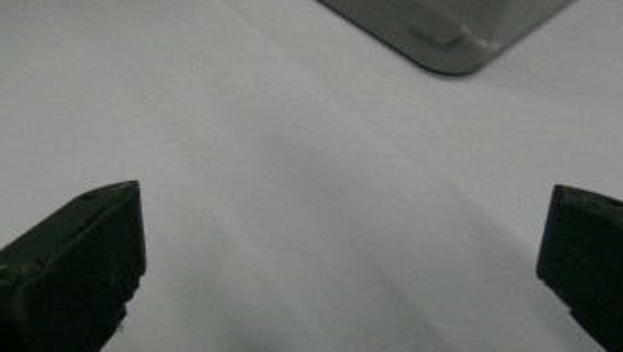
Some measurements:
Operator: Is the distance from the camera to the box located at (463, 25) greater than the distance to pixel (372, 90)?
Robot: Yes.
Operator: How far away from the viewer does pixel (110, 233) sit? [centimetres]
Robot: Its depth is about 7.5 centimetres.
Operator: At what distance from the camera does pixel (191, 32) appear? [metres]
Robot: 0.200 metres, roughly.
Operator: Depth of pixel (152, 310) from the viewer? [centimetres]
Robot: Roughly 12.4 centimetres.
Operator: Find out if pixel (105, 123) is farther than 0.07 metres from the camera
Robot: Yes.
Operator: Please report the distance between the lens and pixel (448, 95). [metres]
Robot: About 0.180 metres.
